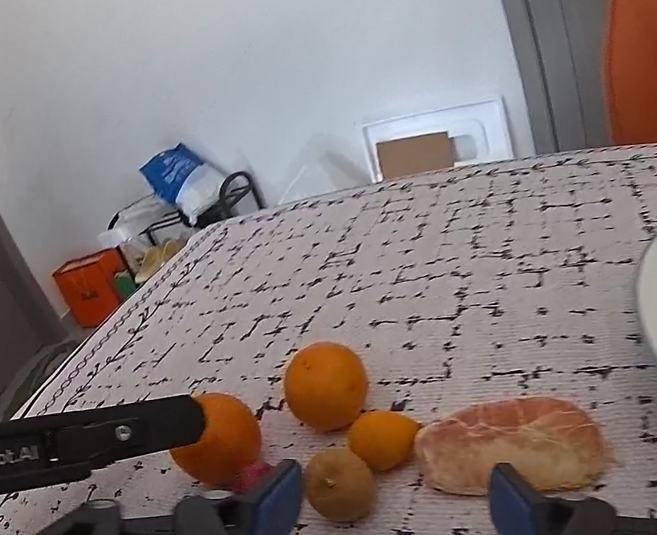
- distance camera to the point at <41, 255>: 252.6 centimeters
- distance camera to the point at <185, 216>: 191.5 centimeters
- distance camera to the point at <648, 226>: 27.8 centimeters
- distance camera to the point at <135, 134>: 205.4 centimeters
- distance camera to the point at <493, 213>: 35.6 centimeters
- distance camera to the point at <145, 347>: 37.6 centimeters
